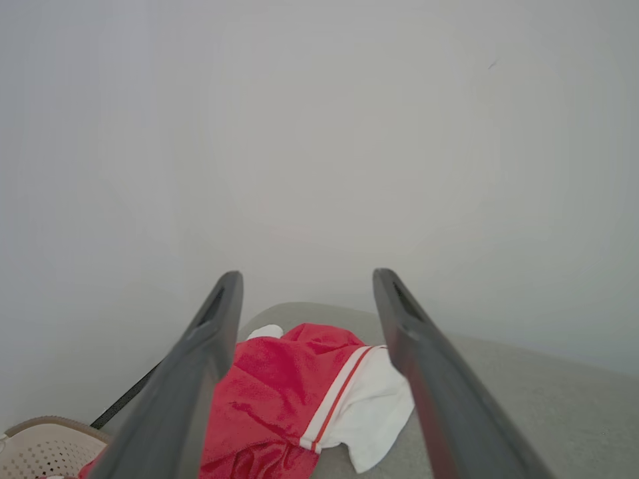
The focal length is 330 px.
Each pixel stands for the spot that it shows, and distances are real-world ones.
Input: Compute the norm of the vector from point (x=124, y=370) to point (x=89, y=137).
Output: Looks like 49.6 centimetres.
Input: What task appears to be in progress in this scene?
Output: Possibly picking up laundry
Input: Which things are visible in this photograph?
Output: A red and white garment or cloth, part of a pale perforated basket, a thin dark rod or cord, a grey surface, a pale wall and two gripper fingers are visible.
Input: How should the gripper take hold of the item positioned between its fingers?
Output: It should pinch a fold of the fabric gently and lift slowly so that the material does not slip or snag.
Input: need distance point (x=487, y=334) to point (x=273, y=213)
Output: I get 43.1 centimetres.
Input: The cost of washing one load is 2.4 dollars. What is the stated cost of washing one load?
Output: 2.4 dollars
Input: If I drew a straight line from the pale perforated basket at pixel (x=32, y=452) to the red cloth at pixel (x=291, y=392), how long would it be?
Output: Roughly 54.2 centimetres.
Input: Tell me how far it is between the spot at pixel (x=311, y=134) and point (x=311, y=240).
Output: Around 19.4 centimetres, point to point.
